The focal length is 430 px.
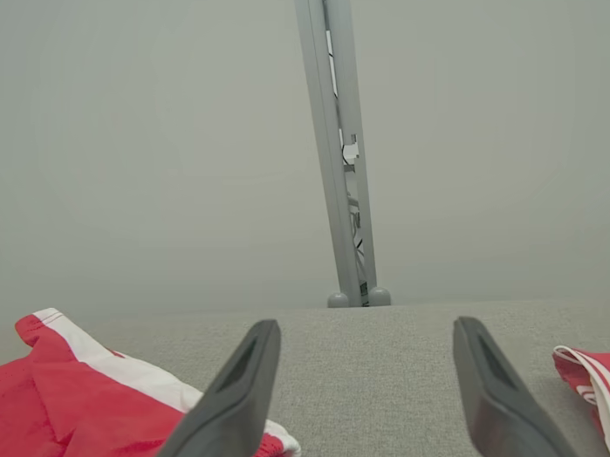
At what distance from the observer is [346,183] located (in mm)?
702

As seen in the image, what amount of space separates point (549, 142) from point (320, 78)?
1.138ft

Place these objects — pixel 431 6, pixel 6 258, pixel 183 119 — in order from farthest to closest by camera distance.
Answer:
pixel 6 258, pixel 183 119, pixel 431 6

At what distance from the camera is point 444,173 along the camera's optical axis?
65.9 centimetres

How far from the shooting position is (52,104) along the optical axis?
0.753 meters

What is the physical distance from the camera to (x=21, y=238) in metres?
0.842

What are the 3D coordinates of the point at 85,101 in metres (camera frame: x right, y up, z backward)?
(-0.335, 0.192, -0.741)

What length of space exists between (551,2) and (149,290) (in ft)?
2.553

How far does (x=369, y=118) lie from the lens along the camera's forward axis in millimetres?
664

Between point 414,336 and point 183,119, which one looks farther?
point 183,119

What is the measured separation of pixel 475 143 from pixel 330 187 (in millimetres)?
231

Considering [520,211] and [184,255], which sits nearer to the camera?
[520,211]

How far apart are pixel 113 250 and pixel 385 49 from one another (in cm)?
56.7

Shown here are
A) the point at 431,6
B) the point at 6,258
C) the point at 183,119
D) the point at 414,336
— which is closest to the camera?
the point at 414,336

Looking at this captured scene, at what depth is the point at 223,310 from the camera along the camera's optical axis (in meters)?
0.801

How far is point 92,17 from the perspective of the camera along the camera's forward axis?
702 mm

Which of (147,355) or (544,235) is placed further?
(544,235)

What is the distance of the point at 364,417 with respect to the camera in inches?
10.77

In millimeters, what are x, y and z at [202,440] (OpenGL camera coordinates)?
(-17, -35, -70)

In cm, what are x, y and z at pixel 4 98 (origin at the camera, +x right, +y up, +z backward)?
(-47.2, 20.1, -76.7)

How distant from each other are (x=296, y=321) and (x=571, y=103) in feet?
1.635

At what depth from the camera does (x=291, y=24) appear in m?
0.649

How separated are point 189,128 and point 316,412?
1.788 feet
